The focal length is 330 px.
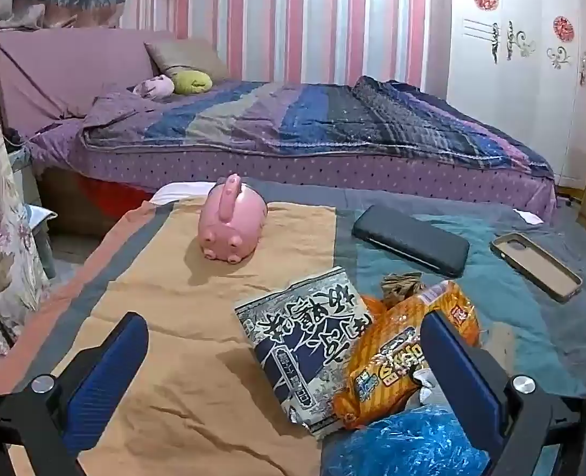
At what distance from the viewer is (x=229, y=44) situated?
8.297 feet

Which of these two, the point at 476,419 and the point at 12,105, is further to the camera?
the point at 12,105

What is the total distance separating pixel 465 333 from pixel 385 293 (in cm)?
9.5

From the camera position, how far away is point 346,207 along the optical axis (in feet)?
1.592

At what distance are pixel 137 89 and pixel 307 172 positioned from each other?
1.237 meters

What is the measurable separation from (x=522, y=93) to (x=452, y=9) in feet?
2.623

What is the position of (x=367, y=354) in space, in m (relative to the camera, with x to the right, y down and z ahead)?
(0.052, 0.081, 0.219)

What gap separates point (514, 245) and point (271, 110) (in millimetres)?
959

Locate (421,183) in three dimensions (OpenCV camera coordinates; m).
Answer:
(0.383, -0.158, 0.932)

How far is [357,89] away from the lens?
212.5 centimetres

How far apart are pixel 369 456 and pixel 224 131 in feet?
3.294

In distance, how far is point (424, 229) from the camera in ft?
1.391

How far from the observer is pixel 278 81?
2.648 m

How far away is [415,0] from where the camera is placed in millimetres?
2137

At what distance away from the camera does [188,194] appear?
1.665 feet

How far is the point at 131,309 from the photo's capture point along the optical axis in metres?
0.288

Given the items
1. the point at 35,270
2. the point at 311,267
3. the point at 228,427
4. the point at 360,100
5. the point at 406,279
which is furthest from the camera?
the point at 360,100

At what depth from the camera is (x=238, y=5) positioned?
91.87 inches

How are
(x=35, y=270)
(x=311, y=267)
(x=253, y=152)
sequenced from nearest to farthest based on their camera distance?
(x=311, y=267)
(x=35, y=270)
(x=253, y=152)

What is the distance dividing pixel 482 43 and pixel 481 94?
38.1 cm

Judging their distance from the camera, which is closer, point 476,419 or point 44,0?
point 476,419

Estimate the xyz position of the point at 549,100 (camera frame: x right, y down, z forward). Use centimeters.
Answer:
(198.6, -101.4, 182.9)

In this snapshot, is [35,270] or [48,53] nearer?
[35,270]
